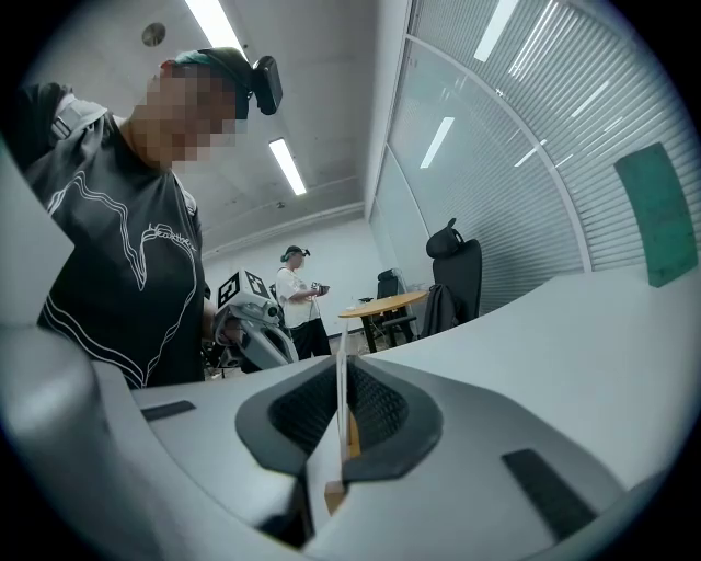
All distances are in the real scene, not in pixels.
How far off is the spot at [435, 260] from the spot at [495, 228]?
roughly 447mm
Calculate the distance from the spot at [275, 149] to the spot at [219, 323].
roughly 2327mm
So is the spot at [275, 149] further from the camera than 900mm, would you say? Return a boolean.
true
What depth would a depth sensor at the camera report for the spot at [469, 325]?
roughly 394mm
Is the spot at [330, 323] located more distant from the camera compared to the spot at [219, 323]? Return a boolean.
true
